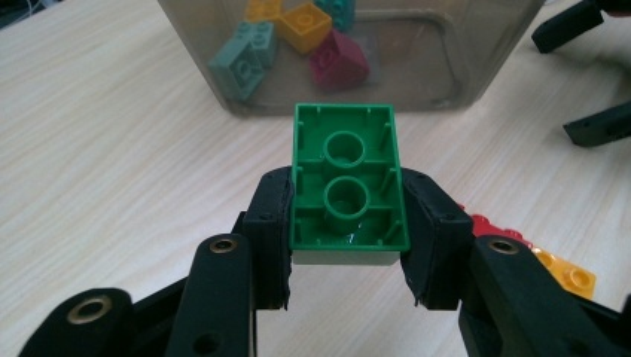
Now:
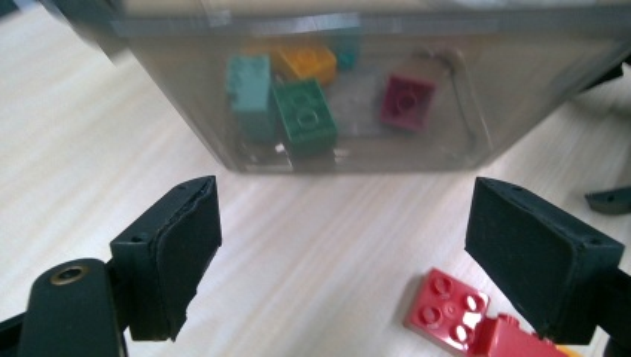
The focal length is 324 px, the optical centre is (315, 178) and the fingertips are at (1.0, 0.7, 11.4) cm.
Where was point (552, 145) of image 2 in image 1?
[536, 90]
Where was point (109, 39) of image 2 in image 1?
out of view
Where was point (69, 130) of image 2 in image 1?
[96, 89]
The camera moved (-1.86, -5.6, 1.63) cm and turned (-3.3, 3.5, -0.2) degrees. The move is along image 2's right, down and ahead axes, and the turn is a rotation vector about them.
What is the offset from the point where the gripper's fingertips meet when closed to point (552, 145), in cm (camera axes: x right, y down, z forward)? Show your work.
In image 1: (536, 90)
Lens distortion: small
With the camera's turn undone = (536, 90) rotated by (3.3, -3.5, 0.2) degrees = (512, 74)
Shift in y = 74 - 145 = -71 px
Pixels from centre = 74 - 178 = -104 px
Depth = (focal length * move down - pixels from centre * move ahead) / shift = (324 * (-5.6) - (-104) * 1.63) / (-71) = (-1814.4 - (-169.52)) / (-71) = -1644.88 / (-71) = 23.2 cm
Right of the camera ≈ 17.2 cm
Down from the camera ≈ -2.4 cm
Offset = (right, down, depth) - fingertips = (17.2, -2.4, 23.2) - (1.0, 0.7, 11.4) = (16.2, -3.1, 11.8) cm
Between the fingers? no
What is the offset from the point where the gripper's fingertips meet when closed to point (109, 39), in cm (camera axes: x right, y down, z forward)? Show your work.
In image 1: out of view, so can't triangulate
Estimated depth ≈ 10.3 cm
Right of the camera = (x - centre x) * depth / focal length = (109 - 315) * 10.3 / 324 = -6.5 cm
Down from the camera = (y - centre y) * depth / focal length = (39 - 178) * 10.3 / 324 = -4.4 cm
Offset = (right, down, depth) - fingertips = (-6.5, -4.4, 10.3) - (1.0, 0.7, 11.4) = (-7.5, -5.1, -1.1) cm
Between the fingers? no
